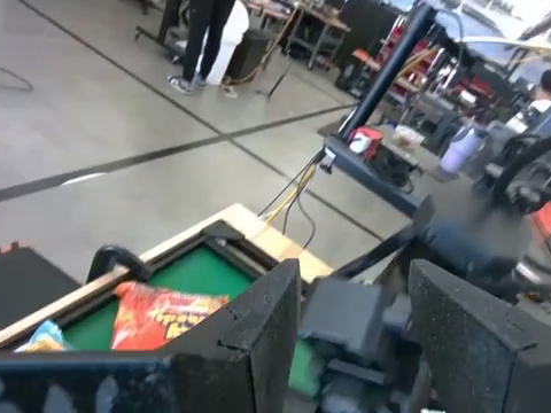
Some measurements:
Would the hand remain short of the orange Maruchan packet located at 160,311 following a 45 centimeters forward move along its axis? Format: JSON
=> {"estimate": false}
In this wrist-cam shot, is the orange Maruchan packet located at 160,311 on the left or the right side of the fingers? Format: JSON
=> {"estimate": "left"}
